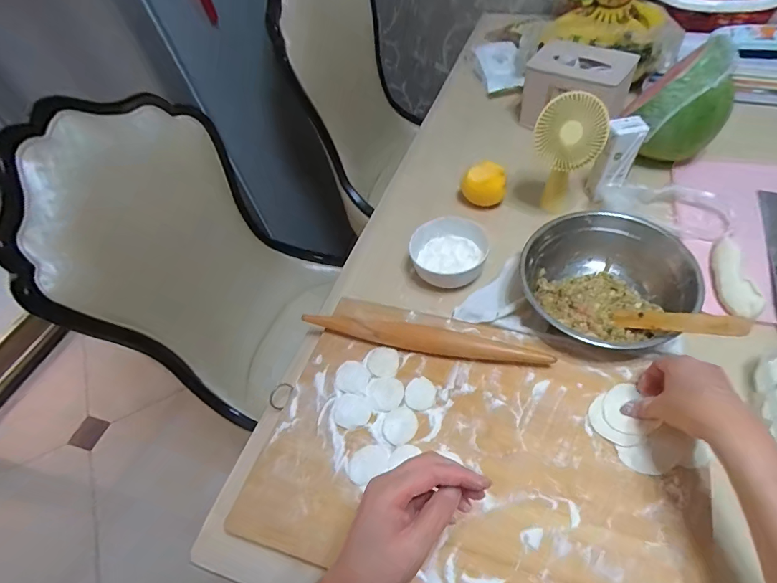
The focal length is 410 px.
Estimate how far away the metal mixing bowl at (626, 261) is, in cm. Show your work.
Endpoints: (521, 281), (704, 281)
True span ≈ 22.7 cm
Span in pixels = 704 − 521 = 183 px
Distance = focal length × true span / span in pixels = 410 × 22.7 / 183 = 50.9 cm
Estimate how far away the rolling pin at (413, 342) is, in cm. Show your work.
Endpoints: (302, 317), (555, 362)
True span ≈ 31.6 cm
Span in pixels = √((555 − 302)² + (362 − 317)²) = 257 px
Distance = focal length × true span / span in pixels = 410 × 31.6 / 257 = 50.4 cm
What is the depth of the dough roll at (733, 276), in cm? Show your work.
Endpoints: (717, 240), (755, 320)
True span ≈ 11.6 cm
Span in pixels = √((755 − 717)² + (320 − 240)²) = 89 px
Distance = focal length × true span / span in pixels = 410 × 11.6 / 89 = 53.4 cm
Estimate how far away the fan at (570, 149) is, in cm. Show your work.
Endpoints: (608, 111), (540, 204)
True span ≈ 16.4 cm
Span in pixels = √((608 − 540)² + (204 − 111)²) = 115 px
Distance = focal length × true span / span in pixels = 410 × 16.4 / 115 = 58.5 cm
